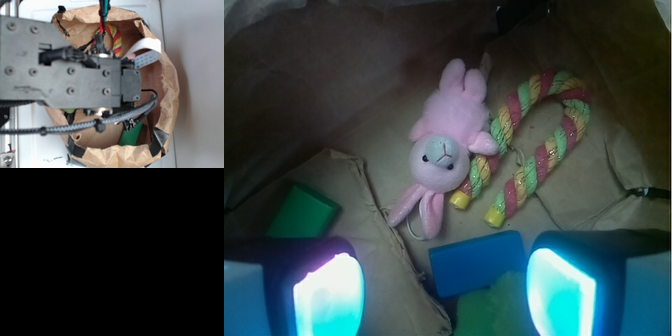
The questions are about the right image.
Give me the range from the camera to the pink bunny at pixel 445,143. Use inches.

About 5.3 in

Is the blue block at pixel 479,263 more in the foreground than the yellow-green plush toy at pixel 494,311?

No

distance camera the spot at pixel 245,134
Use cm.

About 12.3 cm

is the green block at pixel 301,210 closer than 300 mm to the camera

Yes

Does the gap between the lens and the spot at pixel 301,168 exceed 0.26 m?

No

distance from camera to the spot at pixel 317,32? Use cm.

About 11.3 cm

